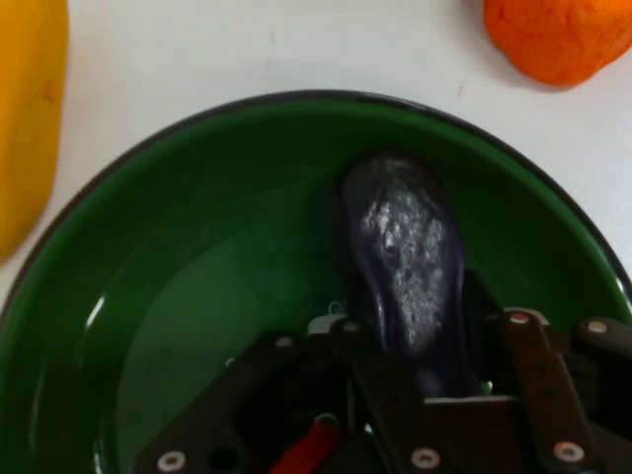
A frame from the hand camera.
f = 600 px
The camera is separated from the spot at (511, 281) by 21.7 centimetres.
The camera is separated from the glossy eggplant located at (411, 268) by 17.6 centimetres.
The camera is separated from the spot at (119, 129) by 23.8 centimetres.
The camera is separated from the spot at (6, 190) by 20.6 centimetres.
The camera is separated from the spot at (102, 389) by 21.5 centimetres.
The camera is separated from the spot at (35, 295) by 20.1 centimetres.
